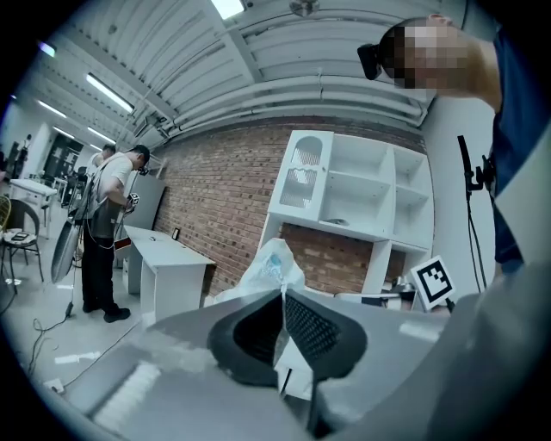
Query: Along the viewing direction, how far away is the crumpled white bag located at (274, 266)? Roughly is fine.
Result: 11 centimetres
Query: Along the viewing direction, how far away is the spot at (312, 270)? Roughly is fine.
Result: 90 centimetres
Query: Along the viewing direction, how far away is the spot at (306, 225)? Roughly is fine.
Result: 85 centimetres
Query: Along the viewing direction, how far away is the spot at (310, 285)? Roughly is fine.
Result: 88 centimetres
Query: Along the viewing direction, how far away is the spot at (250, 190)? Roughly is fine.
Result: 118 centimetres
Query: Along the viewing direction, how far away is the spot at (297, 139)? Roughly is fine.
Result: 79 centimetres
